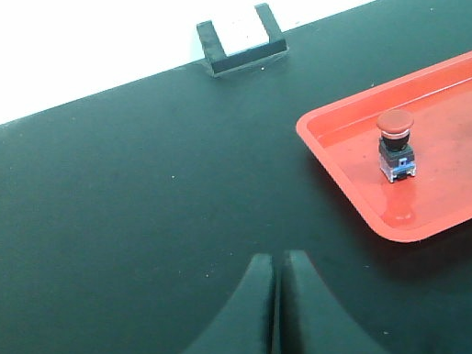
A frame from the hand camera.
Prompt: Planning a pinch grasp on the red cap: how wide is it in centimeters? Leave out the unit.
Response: 3.6

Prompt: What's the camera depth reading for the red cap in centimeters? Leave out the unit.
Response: 47.7

